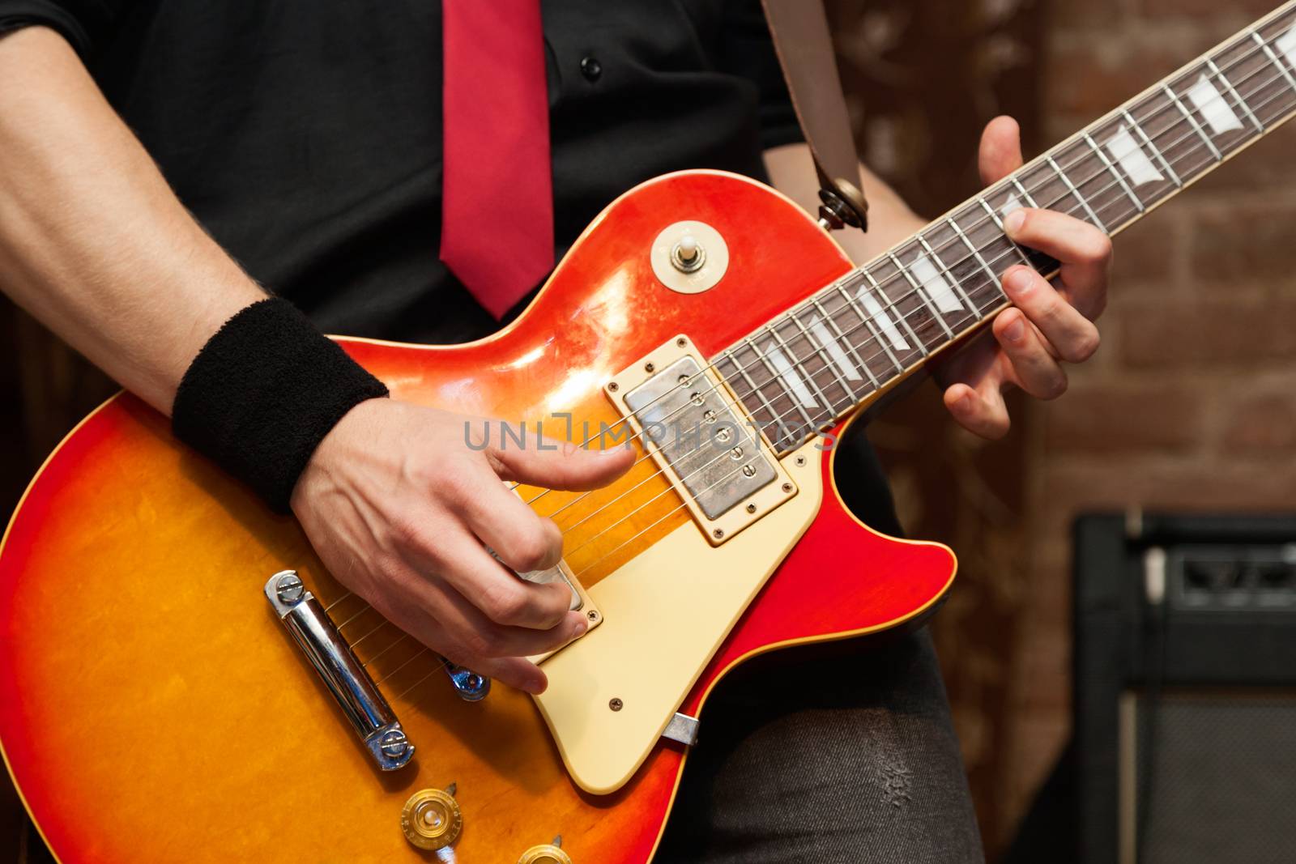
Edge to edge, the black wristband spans 7.2 centimeters.
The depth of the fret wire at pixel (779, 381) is 77.8 centimeters.
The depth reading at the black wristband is 71.2 centimeters.
